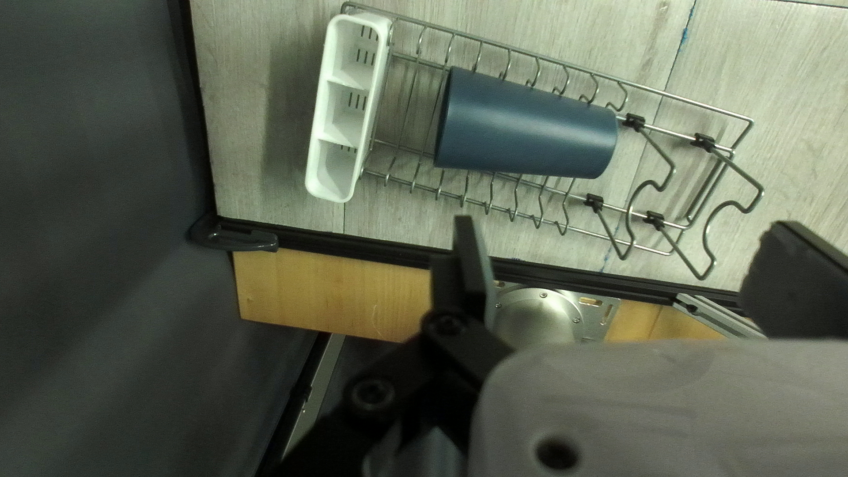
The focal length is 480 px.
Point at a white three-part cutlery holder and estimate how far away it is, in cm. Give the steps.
Pixel: (352, 106)
Endpoints: (315, 101), (376, 111)
Span in pixels = √((376 − 315)² + (111 − 101)²) = 62 px
Real span ≈ 5.0 cm
Depth = focal length × real span / span in pixels = 480 × 5.0 / 62 = 38.7 cm
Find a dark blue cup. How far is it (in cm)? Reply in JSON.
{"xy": [527, 126], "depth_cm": 39.8}
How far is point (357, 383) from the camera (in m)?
0.096
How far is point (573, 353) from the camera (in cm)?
7.9
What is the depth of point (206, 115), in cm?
51.8
